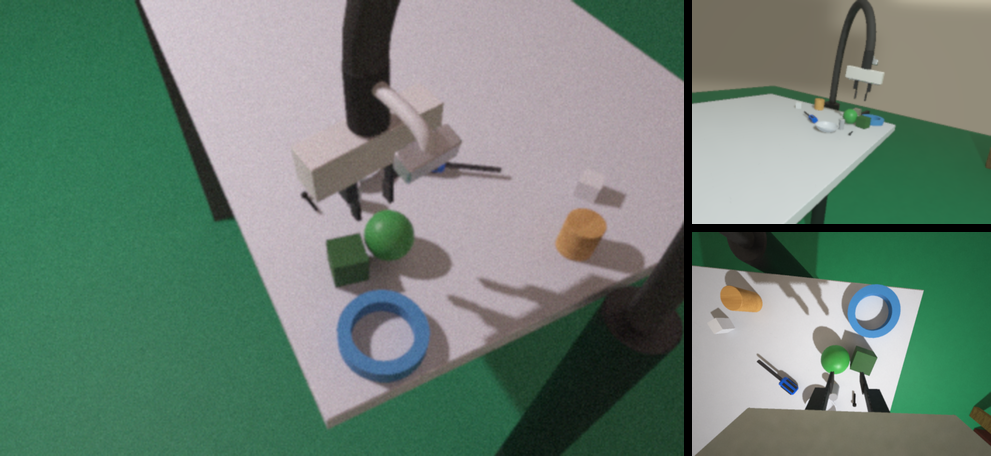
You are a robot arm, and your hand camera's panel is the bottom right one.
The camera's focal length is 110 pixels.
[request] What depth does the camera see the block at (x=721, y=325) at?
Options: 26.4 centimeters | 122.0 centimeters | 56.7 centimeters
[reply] 26.4 centimeters
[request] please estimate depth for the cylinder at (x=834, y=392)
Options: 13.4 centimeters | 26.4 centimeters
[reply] 26.4 centimeters
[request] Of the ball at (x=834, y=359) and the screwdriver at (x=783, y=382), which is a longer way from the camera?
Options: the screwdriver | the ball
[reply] the screwdriver
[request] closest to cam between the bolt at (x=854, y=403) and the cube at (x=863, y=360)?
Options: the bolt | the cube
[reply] the cube
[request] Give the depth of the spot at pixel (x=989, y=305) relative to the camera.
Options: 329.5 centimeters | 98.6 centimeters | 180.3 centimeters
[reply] 98.6 centimeters
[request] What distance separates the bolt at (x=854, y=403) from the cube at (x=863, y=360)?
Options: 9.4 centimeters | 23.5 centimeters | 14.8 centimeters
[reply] 14.8 centimeters
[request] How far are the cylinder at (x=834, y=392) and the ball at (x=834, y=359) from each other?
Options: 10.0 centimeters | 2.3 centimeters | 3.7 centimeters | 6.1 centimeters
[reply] 10.0 centimeters
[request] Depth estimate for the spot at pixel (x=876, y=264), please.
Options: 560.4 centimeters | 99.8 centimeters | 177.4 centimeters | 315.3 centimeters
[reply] 99.8 centimeters
